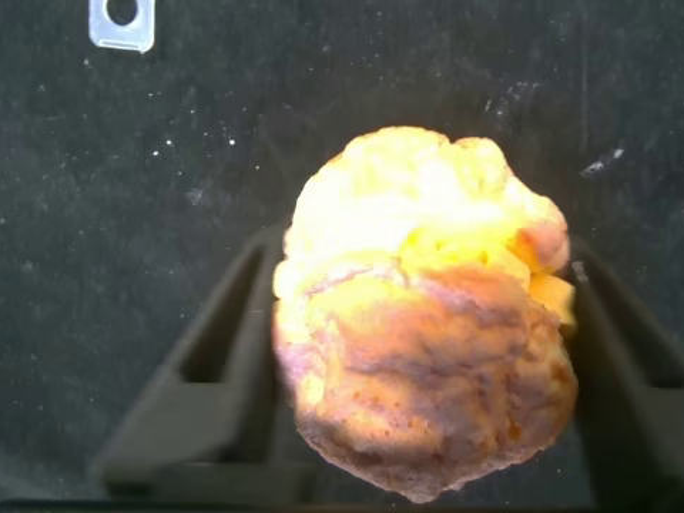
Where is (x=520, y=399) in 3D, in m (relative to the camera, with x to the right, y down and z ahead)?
(0.033, 0.026, 0.081)

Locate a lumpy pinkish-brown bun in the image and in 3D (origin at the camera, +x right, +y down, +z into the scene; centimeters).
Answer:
(421, 314), at (1.3, 1.0, 7.7)

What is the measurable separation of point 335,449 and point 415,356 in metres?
0.02

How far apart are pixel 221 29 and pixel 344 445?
98 mm

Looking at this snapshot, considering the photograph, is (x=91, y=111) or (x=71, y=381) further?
(x=71, y=381)

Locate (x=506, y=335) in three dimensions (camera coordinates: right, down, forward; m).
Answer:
(0.029, 0.014, 0.078)

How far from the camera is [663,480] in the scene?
0.200ft

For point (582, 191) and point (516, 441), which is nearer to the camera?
point (516, 441)

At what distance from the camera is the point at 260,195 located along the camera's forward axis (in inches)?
5.01

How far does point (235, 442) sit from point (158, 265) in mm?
84

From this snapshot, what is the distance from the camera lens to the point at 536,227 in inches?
3.55

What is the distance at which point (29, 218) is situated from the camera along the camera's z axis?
141 millimetres

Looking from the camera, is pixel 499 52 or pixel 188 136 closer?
pixel 499 52

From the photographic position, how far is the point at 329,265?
0.09 m

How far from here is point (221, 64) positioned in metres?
0.12

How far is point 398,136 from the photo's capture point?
9.6cm

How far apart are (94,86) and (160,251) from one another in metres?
0.05

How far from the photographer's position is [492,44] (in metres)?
0.10
